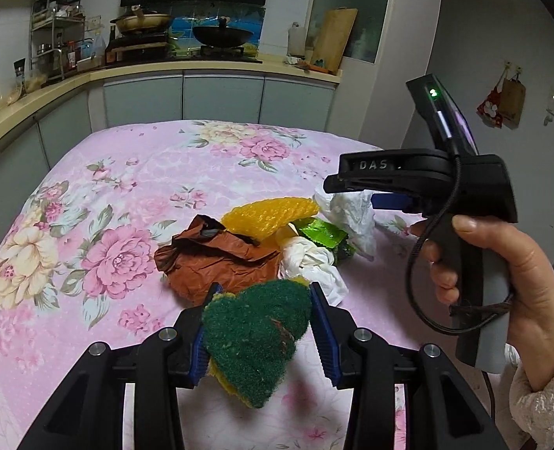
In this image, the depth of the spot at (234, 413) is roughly 111 millimeters.
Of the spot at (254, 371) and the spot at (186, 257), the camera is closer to the spot at (254, 371).
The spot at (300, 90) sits 1028 millimeters from the camera.
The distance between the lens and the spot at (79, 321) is 125 millimeters.
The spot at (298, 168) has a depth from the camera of 343 millimeters.
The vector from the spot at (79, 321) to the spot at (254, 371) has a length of 152 millimeters.
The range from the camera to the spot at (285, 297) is 101 millimeters.
